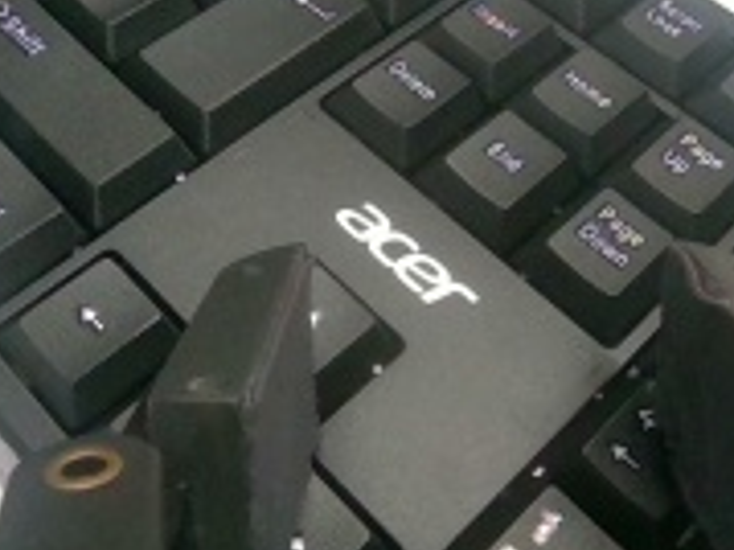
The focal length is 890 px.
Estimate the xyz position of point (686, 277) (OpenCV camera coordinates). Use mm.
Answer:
(31, 0, 85)

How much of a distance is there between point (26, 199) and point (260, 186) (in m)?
0.031

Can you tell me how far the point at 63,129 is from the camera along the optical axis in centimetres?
12.9

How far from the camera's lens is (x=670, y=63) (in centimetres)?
13.6

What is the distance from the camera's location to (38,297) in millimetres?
117

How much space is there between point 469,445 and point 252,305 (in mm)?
39

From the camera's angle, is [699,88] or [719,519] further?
[699,88]

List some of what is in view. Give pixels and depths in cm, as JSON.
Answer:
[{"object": "Acer logo", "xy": [408, 248], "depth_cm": 12.4}]

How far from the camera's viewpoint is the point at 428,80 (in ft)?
0.439

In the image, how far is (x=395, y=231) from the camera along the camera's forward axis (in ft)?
0.409

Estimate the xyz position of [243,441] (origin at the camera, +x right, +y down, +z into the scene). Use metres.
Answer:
(-0.010, 0.013, 0.070)

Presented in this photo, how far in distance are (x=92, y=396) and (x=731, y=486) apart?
74 millimetres

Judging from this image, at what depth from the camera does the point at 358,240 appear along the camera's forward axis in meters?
0.124

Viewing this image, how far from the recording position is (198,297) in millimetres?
118

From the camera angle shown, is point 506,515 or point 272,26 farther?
point 272,26

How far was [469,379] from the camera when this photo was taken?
0.114 meters

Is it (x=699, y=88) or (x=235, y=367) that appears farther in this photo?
(x=699, y=88)

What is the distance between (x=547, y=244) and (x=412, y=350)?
2.4 cm
